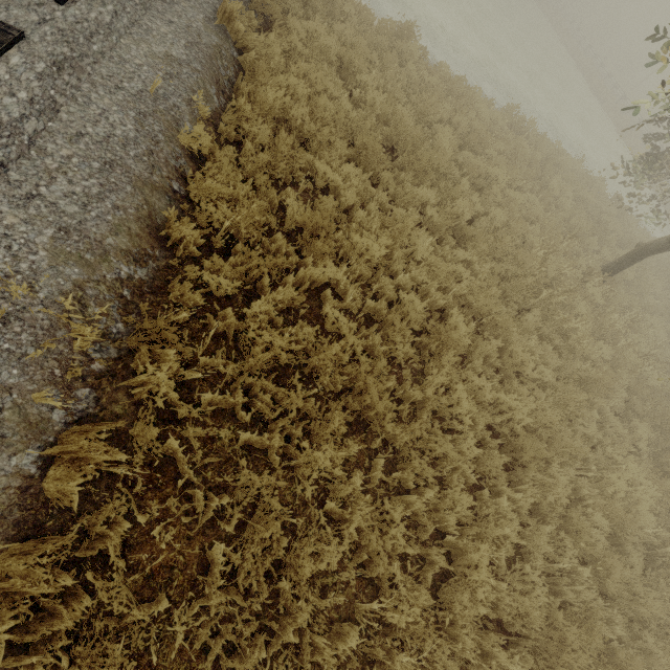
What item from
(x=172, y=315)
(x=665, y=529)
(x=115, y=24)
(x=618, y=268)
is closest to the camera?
(x=172, y=315)

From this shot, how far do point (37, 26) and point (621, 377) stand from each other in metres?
11.7

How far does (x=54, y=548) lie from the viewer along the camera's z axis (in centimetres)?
230

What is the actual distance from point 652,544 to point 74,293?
31.6ft

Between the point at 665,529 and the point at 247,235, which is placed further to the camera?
the point at 665,529

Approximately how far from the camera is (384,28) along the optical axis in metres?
9.36

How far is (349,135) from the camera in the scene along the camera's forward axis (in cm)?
683

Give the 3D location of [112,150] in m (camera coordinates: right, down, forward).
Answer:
(-2.45, -2.04, 3.69)

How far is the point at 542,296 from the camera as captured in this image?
291 inches

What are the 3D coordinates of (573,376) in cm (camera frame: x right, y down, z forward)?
(476, 83, 670)

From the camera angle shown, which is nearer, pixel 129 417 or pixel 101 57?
pixel 129 417

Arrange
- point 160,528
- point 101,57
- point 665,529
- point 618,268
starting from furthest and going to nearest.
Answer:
point 618,268, point 665,529, point 101,57, point 160,528

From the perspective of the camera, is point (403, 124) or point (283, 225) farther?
point (403, 124)

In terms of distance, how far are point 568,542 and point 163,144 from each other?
301 inches

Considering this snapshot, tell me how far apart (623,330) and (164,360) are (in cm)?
1050

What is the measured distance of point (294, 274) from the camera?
491 centimetres

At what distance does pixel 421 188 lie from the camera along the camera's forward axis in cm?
702

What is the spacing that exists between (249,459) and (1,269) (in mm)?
2733

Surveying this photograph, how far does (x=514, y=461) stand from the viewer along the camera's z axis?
212 inches

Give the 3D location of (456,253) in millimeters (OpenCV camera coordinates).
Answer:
(2608, -1735, 7164)

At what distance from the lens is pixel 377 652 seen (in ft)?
10.2

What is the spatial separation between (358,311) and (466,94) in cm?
950

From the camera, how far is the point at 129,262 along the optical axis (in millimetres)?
3467
